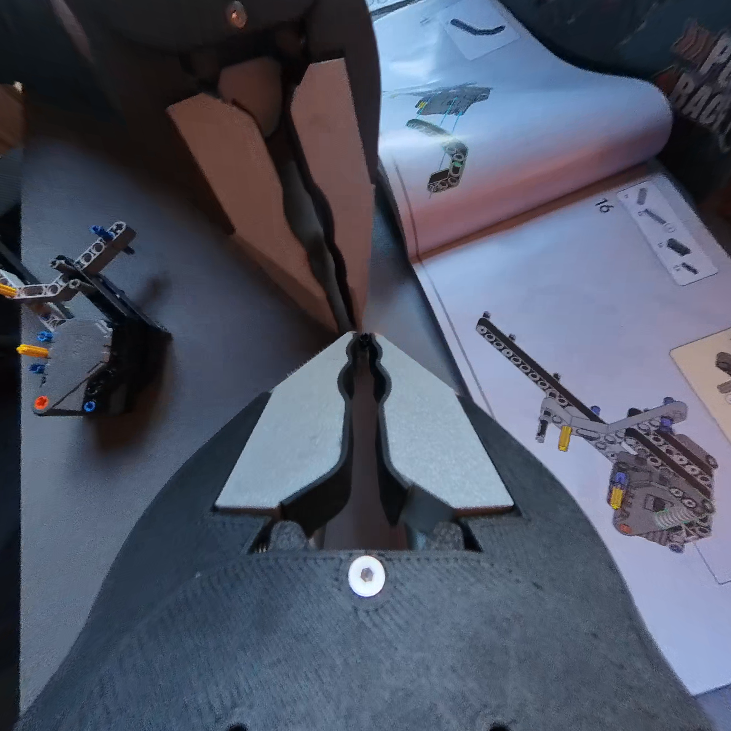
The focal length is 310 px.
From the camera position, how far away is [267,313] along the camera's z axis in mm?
175

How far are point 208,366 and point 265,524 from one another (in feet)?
0.442

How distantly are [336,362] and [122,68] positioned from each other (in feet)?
0.367

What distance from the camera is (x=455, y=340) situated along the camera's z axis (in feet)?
0.490

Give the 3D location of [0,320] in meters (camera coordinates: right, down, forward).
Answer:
(-0.276, -0.034, 0.232)

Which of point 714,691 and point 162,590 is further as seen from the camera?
point 714,691

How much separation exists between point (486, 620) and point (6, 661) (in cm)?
38.8

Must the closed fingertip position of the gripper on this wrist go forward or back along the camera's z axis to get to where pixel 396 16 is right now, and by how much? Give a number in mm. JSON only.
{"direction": "forward", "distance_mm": 59}

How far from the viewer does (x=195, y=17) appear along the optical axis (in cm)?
9.3

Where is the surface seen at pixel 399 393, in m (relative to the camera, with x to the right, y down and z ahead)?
(0.011, 0.009, 0.096)

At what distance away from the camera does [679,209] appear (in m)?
0.144

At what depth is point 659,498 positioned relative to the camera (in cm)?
12.1

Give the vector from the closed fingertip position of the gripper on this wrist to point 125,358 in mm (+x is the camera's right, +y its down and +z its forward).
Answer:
(-119, 11, 0)

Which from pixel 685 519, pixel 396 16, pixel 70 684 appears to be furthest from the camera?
pixel 396 16

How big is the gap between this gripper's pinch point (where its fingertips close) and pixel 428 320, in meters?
0.034

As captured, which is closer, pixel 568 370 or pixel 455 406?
pixel 455 406

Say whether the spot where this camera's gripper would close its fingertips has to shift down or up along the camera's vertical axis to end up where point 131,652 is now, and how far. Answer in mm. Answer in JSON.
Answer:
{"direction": "down", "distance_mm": 53}

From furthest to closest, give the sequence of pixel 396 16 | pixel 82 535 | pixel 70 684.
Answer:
pixel 396 16
pixel 82 535
pixel 70 684

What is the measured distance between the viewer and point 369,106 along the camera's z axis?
11.8 cm

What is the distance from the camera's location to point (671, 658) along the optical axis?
4.28 inches

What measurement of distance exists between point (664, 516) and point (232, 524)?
0.156 m

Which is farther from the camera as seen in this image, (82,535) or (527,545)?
(82,535)

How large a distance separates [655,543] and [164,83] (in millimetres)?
237

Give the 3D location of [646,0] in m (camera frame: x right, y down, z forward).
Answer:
(0.120, -0.156, 0.131)

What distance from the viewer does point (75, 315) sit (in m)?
0.199

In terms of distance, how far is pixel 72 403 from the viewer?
14.8cm

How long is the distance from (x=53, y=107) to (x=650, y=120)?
420 millimetres
